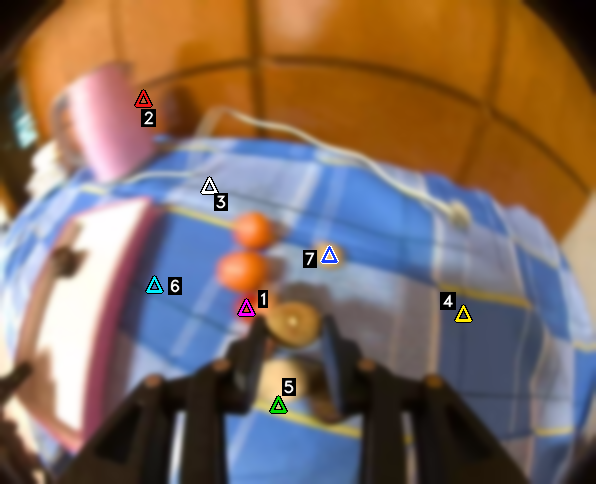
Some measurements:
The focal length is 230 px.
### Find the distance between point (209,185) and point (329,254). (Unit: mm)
199

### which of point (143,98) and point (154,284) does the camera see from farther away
point (143,98)

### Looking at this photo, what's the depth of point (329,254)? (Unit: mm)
208

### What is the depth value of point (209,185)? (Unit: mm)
294

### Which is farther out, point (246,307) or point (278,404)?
point (246,307)

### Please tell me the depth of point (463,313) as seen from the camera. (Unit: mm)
182

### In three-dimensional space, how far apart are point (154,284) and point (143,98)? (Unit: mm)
488

